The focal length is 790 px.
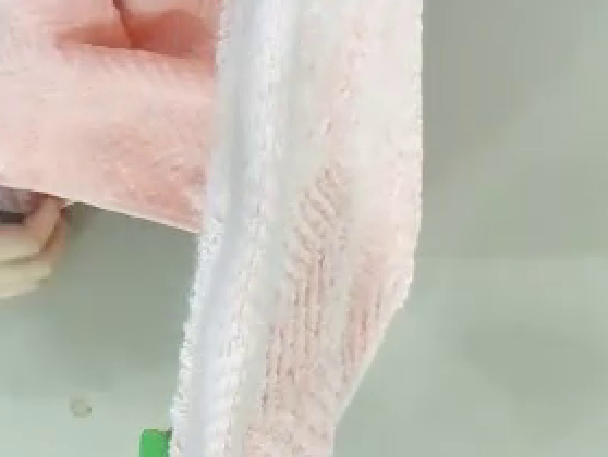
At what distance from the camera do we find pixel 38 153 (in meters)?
0.494

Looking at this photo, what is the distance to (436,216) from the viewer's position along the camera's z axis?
0.509 metres

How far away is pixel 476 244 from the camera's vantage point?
1.667 ft

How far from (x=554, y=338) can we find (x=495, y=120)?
150 millimetres

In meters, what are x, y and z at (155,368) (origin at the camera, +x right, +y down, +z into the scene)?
(-0.110, 0.105, 0.578)

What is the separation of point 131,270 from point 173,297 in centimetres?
3.6

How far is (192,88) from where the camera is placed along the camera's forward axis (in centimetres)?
47.9

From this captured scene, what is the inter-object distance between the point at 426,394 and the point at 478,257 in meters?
0.106

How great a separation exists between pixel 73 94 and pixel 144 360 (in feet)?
0.706

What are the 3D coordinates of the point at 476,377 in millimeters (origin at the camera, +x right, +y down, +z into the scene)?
(120, 101, 531)

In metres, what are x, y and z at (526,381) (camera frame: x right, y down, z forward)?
(0.155, 0.103, 0.525)

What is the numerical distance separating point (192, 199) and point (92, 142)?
0.254 feet

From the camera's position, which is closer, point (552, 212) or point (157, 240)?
point (552, 212)

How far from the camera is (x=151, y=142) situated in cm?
50.1

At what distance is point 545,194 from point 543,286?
6.1 cm

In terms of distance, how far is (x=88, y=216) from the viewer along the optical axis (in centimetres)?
55.6

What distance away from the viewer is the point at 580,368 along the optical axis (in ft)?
1.688

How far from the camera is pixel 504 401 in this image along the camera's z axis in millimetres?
531

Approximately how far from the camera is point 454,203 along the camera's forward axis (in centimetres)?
50.4

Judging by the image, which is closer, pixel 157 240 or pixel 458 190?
pixel 458 190
